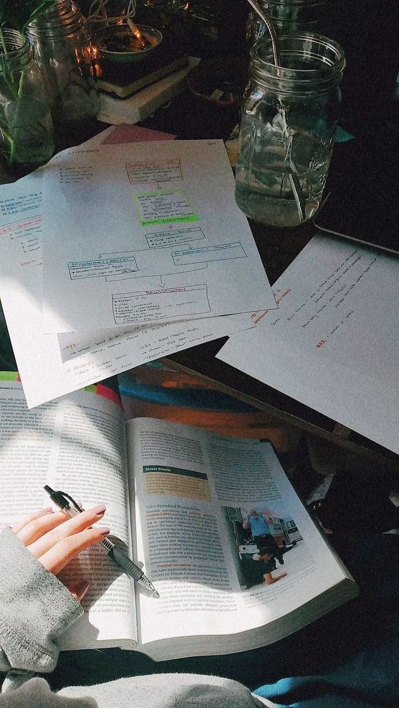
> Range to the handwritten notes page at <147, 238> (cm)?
68.5 cm
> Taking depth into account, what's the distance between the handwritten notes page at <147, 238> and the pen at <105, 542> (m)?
0.288 m
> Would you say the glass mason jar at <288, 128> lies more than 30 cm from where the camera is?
yep
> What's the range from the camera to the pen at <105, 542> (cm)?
65.3 cm
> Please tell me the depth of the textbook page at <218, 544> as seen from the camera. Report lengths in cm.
69.2 cm
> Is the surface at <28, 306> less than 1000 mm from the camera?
yep
